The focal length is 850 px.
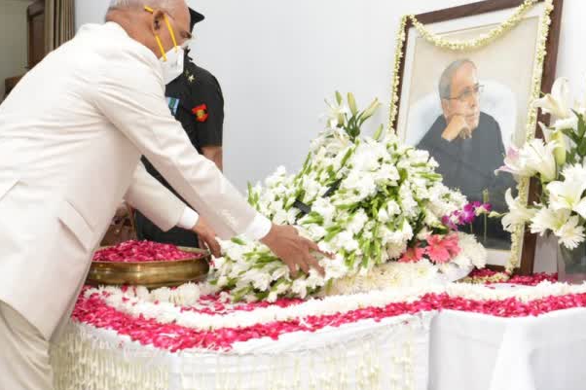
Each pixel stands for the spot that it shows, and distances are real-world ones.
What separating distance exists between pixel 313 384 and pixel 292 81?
220 centimetres

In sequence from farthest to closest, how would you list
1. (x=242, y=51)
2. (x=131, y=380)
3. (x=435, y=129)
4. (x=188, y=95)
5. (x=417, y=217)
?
(x=242, y=51)
(x=188, y=95)
(x=435, y=129)
(x=417, y=217)
(x=131, y=380)

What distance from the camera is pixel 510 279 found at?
2.55m

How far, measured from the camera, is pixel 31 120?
1946 mm

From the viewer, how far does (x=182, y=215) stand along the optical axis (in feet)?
8.08

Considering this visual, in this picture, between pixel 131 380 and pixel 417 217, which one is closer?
pixel 131 380

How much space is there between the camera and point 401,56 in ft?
10.1

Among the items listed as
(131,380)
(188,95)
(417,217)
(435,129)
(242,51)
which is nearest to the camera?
(131,380)

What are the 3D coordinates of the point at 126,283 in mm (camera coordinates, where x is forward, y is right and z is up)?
(2255, -444, -236)

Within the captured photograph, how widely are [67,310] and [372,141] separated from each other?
101 centimetres

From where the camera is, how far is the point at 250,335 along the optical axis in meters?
1.75

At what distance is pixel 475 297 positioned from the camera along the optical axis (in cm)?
211

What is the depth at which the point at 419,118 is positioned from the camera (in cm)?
299

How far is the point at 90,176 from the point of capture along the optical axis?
76.8 inches

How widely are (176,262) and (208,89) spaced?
1363 mm

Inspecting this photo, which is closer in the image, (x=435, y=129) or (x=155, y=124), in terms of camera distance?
(x=155, y=124)

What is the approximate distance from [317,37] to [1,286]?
7.02ft

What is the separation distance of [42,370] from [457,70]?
65.7 inches

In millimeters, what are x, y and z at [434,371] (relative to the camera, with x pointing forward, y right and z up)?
(2067, 341, -424)

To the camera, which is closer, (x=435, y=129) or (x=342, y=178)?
(x=342, y=178)

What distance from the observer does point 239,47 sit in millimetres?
4233

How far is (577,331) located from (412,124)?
1138 mm

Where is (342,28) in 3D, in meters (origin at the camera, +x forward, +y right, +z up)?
(3.50, 0.20, 0.68)
